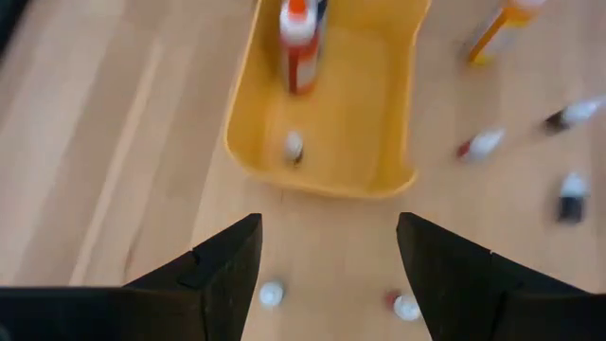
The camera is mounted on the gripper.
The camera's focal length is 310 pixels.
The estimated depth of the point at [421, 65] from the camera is 33.1 cm.
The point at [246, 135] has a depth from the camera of 26.2 cm.
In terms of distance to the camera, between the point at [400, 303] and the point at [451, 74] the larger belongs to the point at [451, 74].
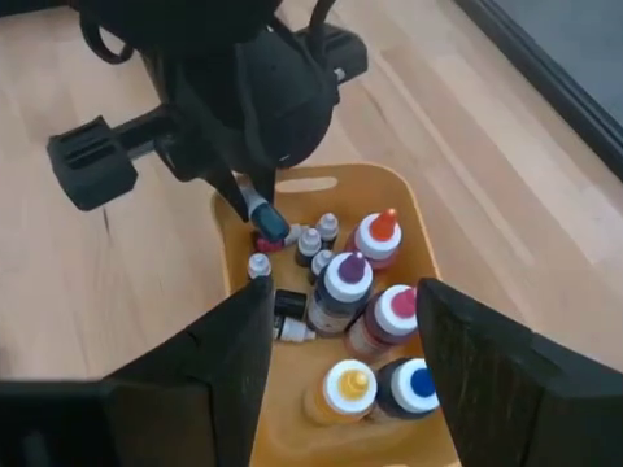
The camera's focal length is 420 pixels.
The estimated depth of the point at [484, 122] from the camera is 45.4 cm.
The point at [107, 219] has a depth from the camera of 35.9 cm.
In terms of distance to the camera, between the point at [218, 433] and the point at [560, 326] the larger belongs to the point at [560, 326].
